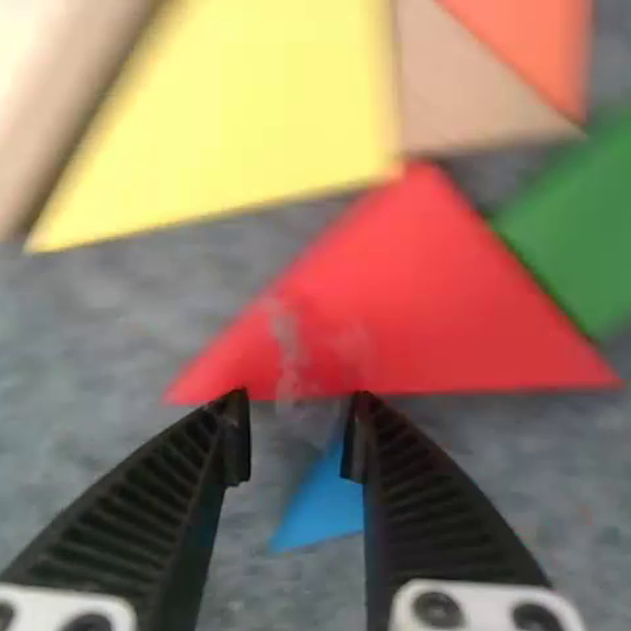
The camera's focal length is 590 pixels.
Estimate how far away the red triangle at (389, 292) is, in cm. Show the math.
Physical size ≈ 4.3 cm
Edge pixels: (385, 187), (393, 392)
Size in the image = √((393 − 385)² + (392 − 187)²) = 205 px
Depth = focal length × physical size ÷ size in the image = 590 × 4.3 ÷ 205 = 12.4 cm
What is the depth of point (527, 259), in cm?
11.8
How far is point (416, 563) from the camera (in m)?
0.081
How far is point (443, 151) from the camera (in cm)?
11.0
